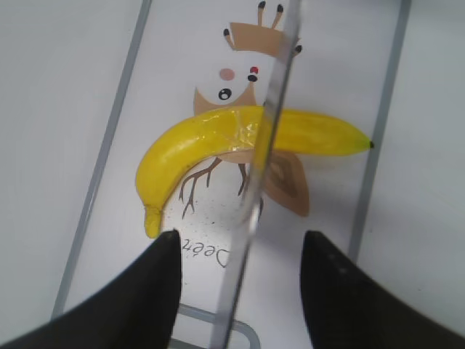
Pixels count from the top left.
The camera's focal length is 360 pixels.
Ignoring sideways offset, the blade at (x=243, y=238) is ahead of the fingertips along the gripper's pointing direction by 15 cm.
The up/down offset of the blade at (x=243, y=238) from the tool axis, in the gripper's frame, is 8 cm down.
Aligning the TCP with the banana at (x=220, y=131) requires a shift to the left.
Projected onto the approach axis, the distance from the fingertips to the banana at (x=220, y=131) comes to 15 cm.
